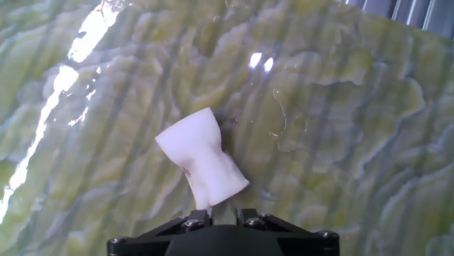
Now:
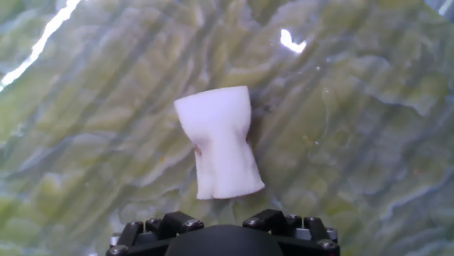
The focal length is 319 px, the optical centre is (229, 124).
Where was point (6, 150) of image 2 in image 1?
[31, 224]
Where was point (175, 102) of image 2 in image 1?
[156, 138]
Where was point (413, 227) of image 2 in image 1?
[385, 177]
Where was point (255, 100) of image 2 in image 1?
[220, 117]
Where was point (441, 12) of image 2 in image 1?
[347, 2]
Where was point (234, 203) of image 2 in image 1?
[231, 205]
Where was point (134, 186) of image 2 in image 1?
[144, 220]
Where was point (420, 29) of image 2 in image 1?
[332, 20]
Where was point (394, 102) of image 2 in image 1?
[332, 82]
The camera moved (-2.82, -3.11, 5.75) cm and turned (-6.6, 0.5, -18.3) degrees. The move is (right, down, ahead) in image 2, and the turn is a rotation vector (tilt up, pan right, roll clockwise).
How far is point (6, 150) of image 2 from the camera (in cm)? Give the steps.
In image 1: (31, 224)
Lens distortion: small
With the camera's turn undone = (31, 224) rotated by (6.6, -0.5, 18.3) degrees = (15, 120)
Disparity in y = 120 - 150 = -30 px
Pixels from centre = 120 - 124 = -4 px
Depth = (focal length * move down - pixels from centre * move ahead) / disparity = (319 * (-3.11) - (-4) * 5.75) / (-30) = (-992.09 - (-23)) / (-30) = -969.09 / (-30) = 32.3 cm
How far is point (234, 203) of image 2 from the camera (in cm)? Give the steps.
In image 1: (231, 205)
Lens distortion: small
With the camera's turn undone = (231, 205) rotated by (6.6, -0.5, 18.3) degrees = (209, 164)
Disparity in y = 164 - 203 = -39 px
Pixels from centre = 164 - 124 = 40 px
Depth = (focal length * move down - pixels from centre * move ahead) / disparity = (319 * (-3.11) - 40 * 5.75) / (-39) = (-992.09 - 230) / (-39) = -1222.09 / (-39) = 31.3 cm
